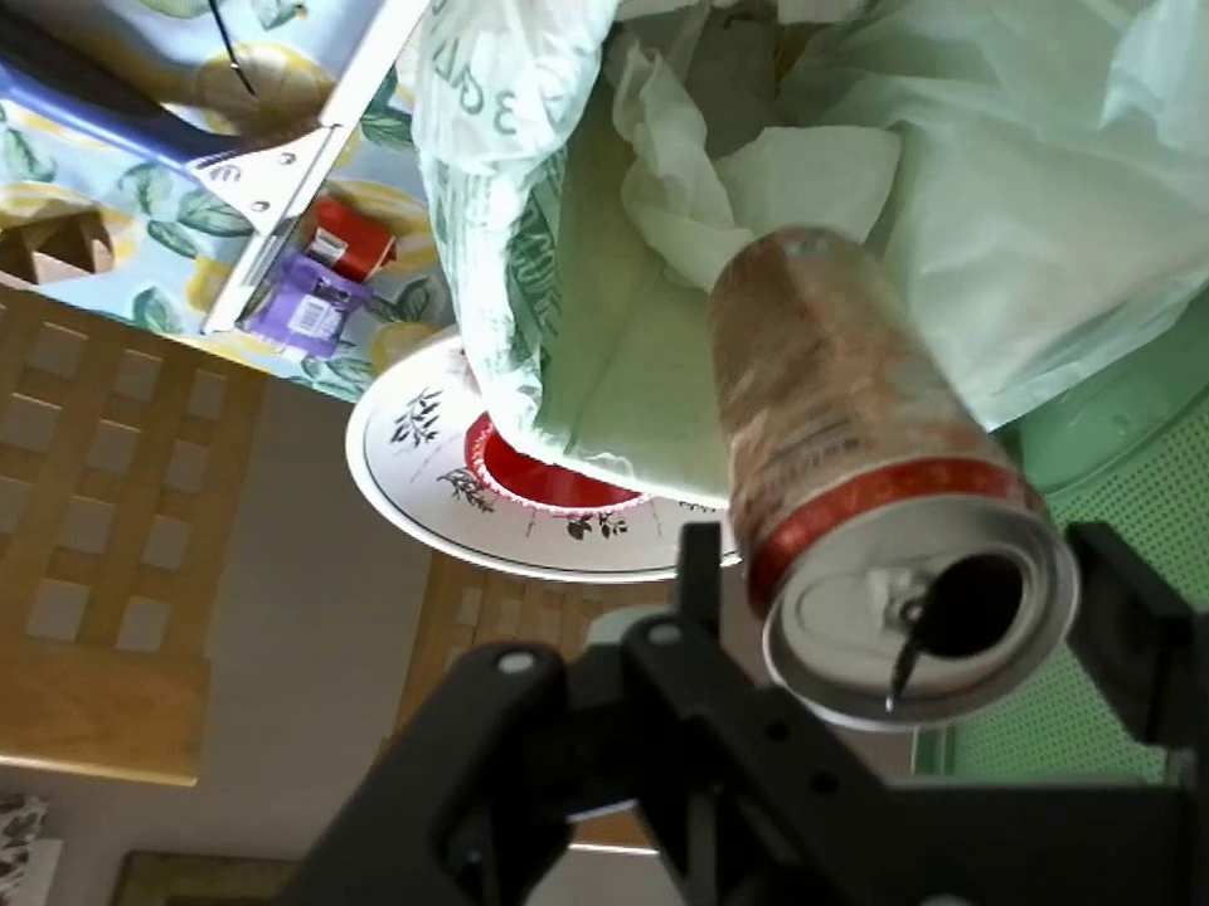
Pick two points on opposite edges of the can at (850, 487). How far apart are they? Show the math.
Physical span ≈ 4.8 cm
Endpoints: (747, 559), (965, 409)
Apparent span = √((965 − 747)² + (559 − 409)²) = 265 px
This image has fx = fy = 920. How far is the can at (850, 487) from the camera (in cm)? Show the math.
Distance = focal length × physical span / apparent span = 920 × 4.8 / 265 = 16.7 cm
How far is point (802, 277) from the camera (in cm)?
22.4
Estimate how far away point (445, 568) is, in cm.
101.7
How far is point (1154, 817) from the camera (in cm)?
9.1
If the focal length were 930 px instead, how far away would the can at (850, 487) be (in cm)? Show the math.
Distance = focal length × physical span / apparent span = 930 × 4.8 / 265 = 16.8 cm
